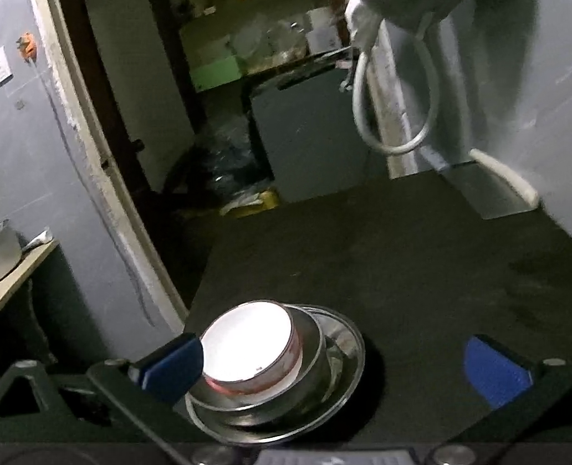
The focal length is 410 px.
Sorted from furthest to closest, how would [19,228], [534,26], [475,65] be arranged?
[19,228]
[475,65]
[534,26]

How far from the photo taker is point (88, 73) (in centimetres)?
95.3

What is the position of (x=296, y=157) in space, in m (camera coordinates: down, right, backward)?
(-0.245, 0.031, -1.324)

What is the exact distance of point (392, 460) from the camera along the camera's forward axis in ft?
0.170

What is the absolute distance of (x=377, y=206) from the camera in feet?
2.054

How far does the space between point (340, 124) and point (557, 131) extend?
905 millimetres

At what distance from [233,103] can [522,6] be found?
1861 millimetres

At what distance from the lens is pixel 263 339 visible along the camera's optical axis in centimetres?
32.5

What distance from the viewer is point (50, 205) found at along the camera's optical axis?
101.7 centimetres

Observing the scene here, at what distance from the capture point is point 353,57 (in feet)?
3.638

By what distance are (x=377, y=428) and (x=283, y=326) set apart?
113 millimetres

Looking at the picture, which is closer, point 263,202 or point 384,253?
point 384,253

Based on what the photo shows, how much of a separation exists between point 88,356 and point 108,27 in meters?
1.392

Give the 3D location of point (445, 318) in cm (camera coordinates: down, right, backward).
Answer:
(8.5, 15.5, -37.6)

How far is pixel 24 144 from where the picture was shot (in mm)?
939

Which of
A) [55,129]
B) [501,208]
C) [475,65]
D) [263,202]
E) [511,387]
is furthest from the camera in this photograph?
[263,202]

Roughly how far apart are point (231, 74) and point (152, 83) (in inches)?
16.24

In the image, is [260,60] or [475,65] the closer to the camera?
[475,65]

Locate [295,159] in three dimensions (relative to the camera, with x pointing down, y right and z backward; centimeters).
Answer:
(-23.7, 3.0, -133.0)

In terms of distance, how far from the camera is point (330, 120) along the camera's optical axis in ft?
4.095

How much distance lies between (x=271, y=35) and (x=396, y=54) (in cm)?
136.1

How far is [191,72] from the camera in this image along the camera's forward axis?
2000 millimetres

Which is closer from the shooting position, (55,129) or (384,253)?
(384,253)
